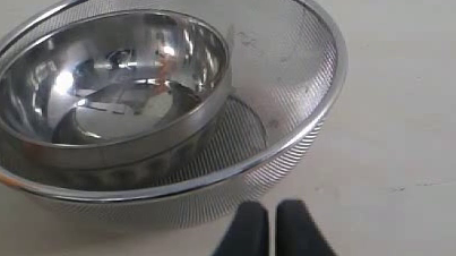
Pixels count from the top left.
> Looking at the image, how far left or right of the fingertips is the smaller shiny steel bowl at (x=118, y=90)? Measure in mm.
For the smaller shiny steel bowl at (x=118, y=90): 93 millimetres left.
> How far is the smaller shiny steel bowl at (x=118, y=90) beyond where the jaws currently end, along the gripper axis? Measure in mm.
I'd say 212 millimetres.
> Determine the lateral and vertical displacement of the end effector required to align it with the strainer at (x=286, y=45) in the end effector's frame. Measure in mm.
The alignment correction needed for the strainer at (x=286, y=45) in the tool frame is 9 millimetres right and 25 millimetres down.
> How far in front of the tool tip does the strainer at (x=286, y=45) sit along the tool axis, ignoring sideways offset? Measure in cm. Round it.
Still 24 centimetres.
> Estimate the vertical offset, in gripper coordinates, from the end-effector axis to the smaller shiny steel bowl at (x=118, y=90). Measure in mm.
The gripper's vertical error to the smaller shiny steel bowl at (x=118, y=90), expressed in its own frame, is 44 millimetres down.
